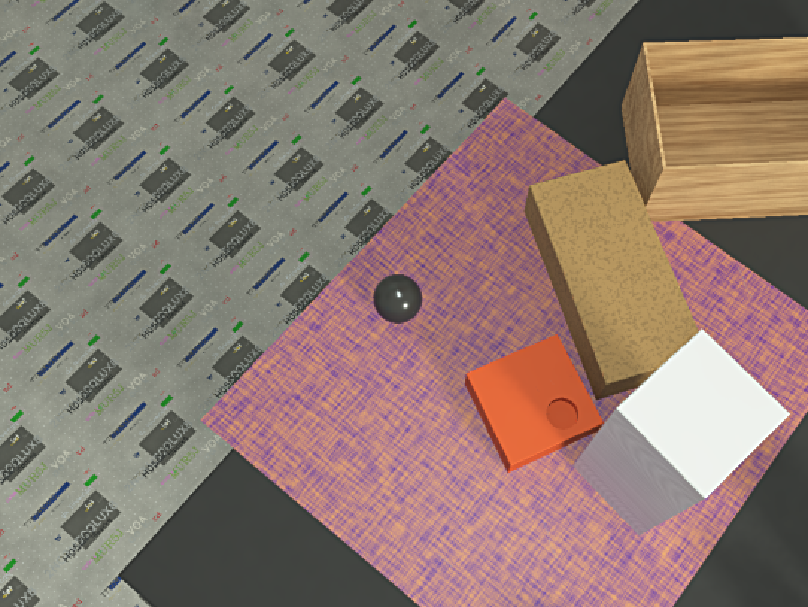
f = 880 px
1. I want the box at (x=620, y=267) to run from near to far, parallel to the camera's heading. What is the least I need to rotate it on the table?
~12 deg.
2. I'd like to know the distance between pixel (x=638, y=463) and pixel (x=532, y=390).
~14 cm.
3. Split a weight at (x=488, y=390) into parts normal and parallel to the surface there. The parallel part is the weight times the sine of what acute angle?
~0 deg.
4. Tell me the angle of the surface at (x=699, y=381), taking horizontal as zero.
~0 deg.
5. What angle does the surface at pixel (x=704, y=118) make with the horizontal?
~0 deg.
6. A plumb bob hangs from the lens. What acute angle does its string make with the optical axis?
~22 deg.
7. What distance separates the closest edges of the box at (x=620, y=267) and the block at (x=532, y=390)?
~1 cm.
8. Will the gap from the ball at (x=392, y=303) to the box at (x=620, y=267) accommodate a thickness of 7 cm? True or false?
True.
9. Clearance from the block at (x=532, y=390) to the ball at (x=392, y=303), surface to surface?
~7 cm.
